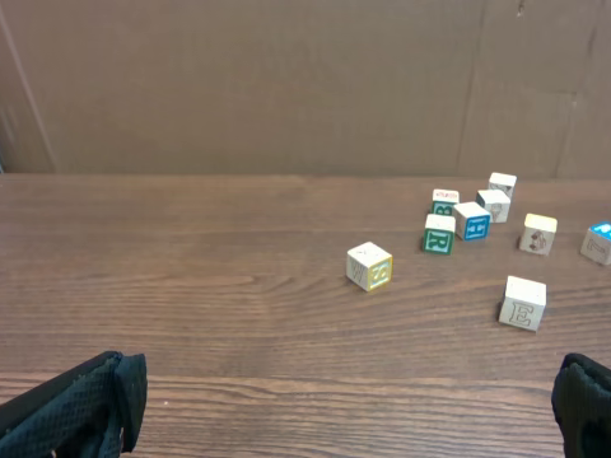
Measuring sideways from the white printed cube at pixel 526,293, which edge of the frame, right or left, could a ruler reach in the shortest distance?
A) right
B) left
A
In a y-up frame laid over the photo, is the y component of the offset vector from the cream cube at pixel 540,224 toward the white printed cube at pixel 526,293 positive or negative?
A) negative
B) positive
A
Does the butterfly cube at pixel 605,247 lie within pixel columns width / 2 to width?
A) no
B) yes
B
